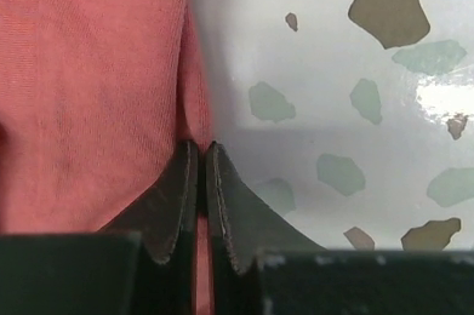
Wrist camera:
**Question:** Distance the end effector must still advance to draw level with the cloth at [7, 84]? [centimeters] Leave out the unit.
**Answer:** 1.5

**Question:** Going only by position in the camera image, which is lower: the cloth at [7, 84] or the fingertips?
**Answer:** The fingertips

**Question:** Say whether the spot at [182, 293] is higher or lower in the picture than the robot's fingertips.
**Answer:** Lower

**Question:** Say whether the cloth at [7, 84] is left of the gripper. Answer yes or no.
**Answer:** Yes

